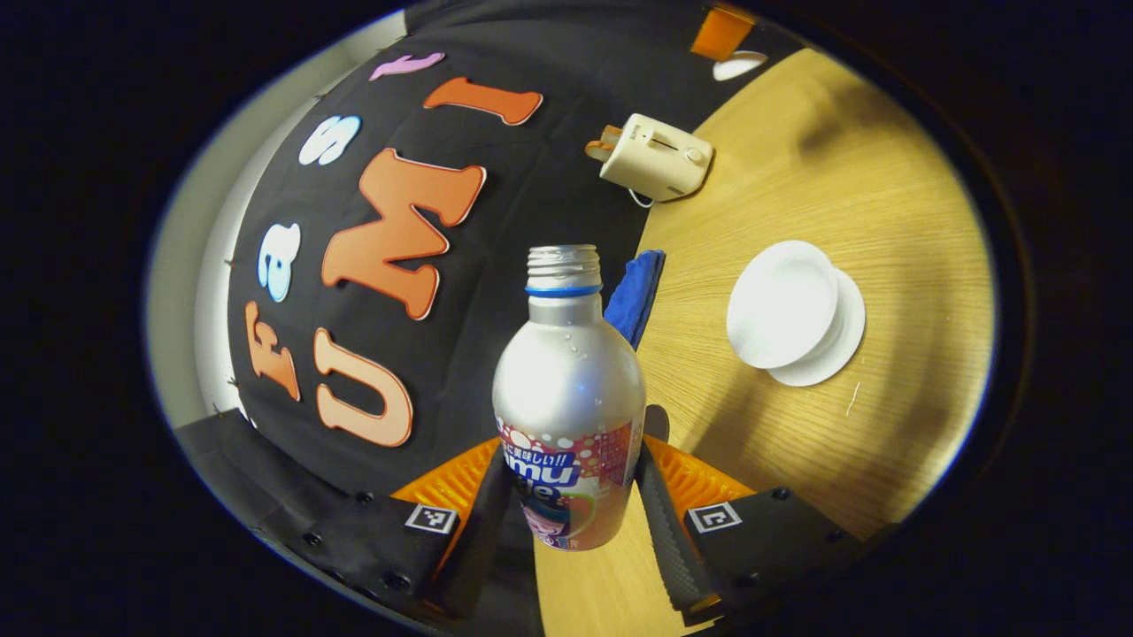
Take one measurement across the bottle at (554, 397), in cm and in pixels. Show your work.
Actual span ≈ 5.7 cm
Edge pixels: (492, 397), (644, 397)
Span in the image = 644 − 492 = 152 px
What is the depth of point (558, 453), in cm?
8.9
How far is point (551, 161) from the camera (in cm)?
50.3
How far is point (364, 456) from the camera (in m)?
0.527
